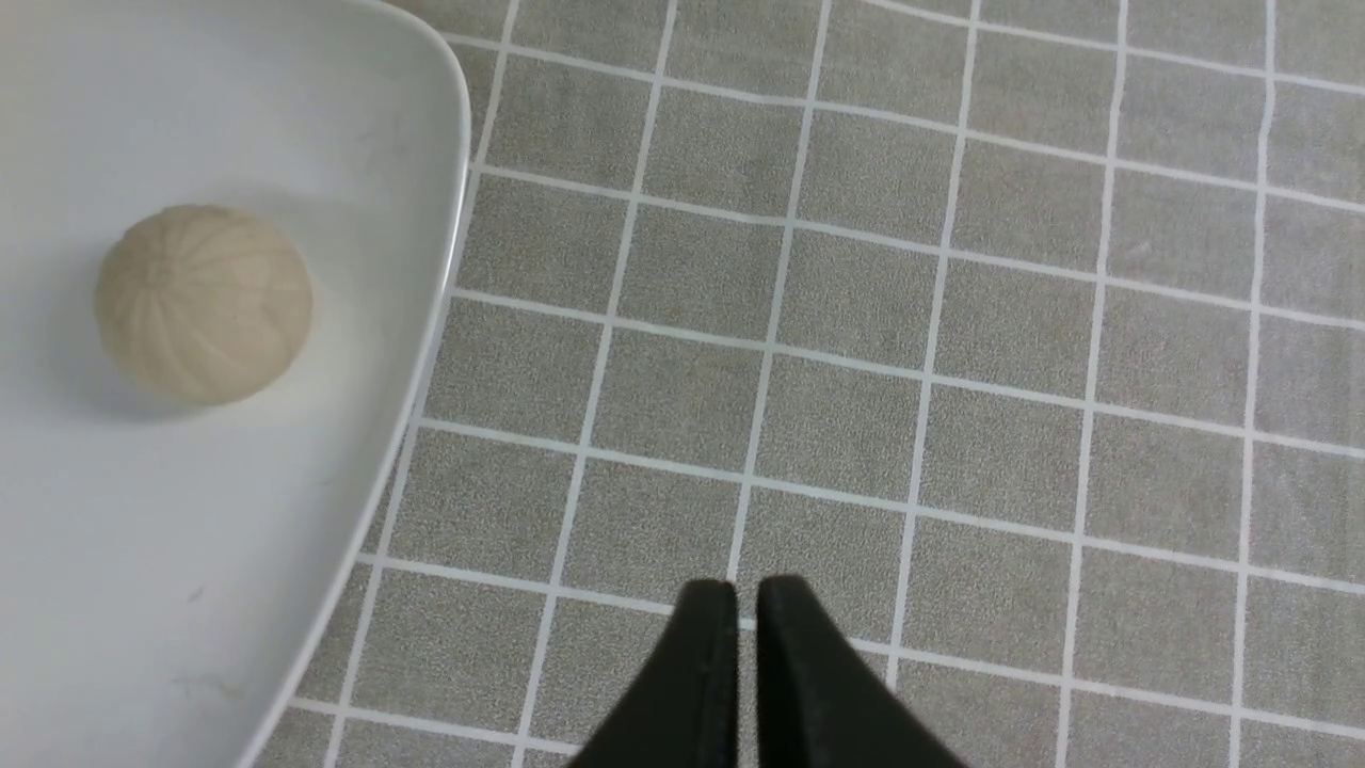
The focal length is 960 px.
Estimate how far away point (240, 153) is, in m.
0.289
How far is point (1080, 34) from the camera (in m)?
0.321
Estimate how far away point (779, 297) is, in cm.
29.5
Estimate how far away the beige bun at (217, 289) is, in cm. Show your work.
Physical span ~ 5.3 cm
Endpoints: (129, 377), (277, 230)
Span in the image = sqrt((277 - 129)**2 + (377 - 230)**2) = 209 px
Distance from the camera = focal length * physical span / span in the image = 960 * 5.3 / 209 = 24.3 cm
